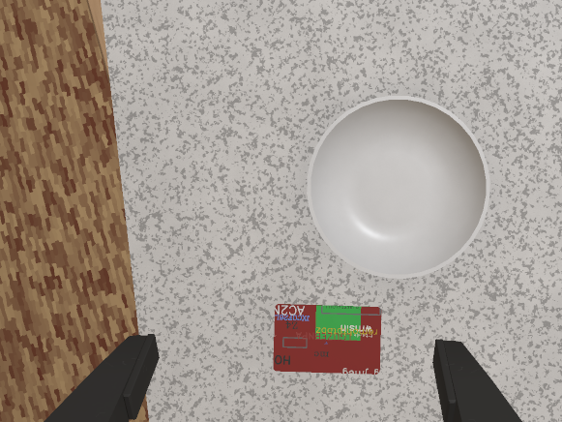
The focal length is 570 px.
Before approaching the point at column 385, row 407, the arm must first move 5 cm right and 27 cm down.
The off-center distance of the bowl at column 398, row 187 from the gripper centerline is 6 cm right.
The gripper's remaining advance to be level with the bowl is 29 cm.
The gap between the jaw tips and the card is about 32 cm.
